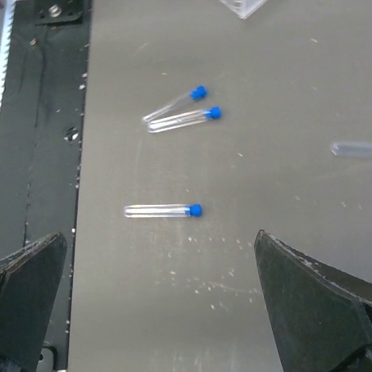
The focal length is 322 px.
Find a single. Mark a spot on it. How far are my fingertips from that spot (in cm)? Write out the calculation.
Where the fingertips would meet: at (160, 243), depth ~ 14.9 cm
Single: at (161, 211), depth ~ 36.6 cm
Forward = object depth - fingertip depth = 36.6 - 14.9 = 21.7 cm
Right of the fingertips ~ -0.4 cm
Down from the fingertips ~ -0.6 cm
Distance = sqrt(forward**2 + right**2 + down**2) = sqrt(21.7**2 + (-0.4)**2 + (-0.6)**2) = 21.7 cm
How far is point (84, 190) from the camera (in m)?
0.384
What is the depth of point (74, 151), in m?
0.395
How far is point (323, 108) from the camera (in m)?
0.364
